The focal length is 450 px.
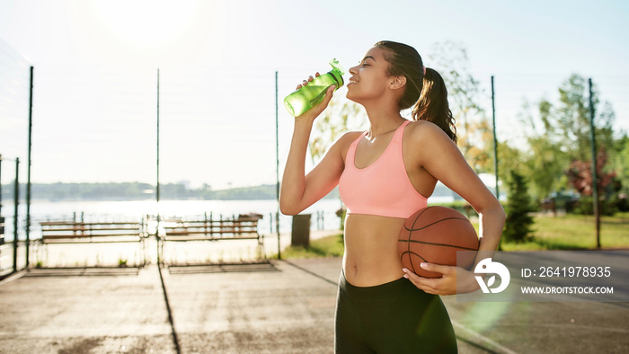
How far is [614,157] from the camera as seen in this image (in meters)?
38.8

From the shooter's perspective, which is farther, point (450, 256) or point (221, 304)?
point (221, 304)

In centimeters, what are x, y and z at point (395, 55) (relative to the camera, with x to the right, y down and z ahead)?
(33, -49, 184)

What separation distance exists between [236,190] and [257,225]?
203 cm

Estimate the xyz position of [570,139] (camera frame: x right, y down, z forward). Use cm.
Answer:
(2061, -301, 3647)

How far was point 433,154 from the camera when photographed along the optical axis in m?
1.61

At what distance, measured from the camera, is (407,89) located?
6.23 feet

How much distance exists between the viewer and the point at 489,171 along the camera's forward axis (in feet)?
86.1

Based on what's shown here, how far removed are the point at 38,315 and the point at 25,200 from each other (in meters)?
4.33

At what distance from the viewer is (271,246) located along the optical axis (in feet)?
41.1

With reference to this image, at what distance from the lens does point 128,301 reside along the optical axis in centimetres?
622

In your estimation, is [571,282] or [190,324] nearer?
[190,324]

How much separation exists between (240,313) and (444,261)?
14.5 feet

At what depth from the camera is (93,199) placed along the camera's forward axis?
10133mm

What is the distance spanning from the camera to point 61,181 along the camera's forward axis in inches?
372

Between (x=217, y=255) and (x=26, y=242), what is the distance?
394 cm

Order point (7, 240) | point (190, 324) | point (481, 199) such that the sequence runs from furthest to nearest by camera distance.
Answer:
point (7, 240) → point (190, 324) → point (481, 199)

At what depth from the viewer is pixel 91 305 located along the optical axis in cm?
598

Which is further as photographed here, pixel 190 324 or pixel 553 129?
pixel 553 129

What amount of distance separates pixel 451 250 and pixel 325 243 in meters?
11.1

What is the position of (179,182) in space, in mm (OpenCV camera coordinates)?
(-3008, 130, 10062)

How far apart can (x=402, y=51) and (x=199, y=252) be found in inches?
408

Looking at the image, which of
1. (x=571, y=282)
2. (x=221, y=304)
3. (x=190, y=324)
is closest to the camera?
(x=190, y=324)
